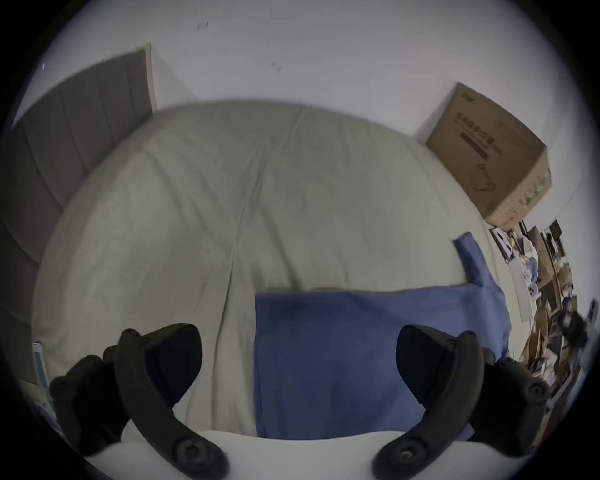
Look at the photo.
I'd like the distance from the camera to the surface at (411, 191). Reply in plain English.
The camera's distance to the surface at (411, 191) comes out to 0.392 m.
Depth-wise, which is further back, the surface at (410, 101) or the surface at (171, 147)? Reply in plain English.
When the surface at (410, 101) and the surface at (171, 147) are compared by camera distance, the farther is the surface at (410, 101).
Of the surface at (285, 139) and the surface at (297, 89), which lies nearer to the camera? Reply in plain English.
The nearer to the camera, of the surface at (285, 139) and the surface at (297, 89), is the surface at (285, 139).
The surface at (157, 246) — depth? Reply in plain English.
From the lens, the surface at (157, 246) is about 0.196 m away.
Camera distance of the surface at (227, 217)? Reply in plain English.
Relative to the camera, the surface at (227, 217) sits at a depth of 0.243 m.
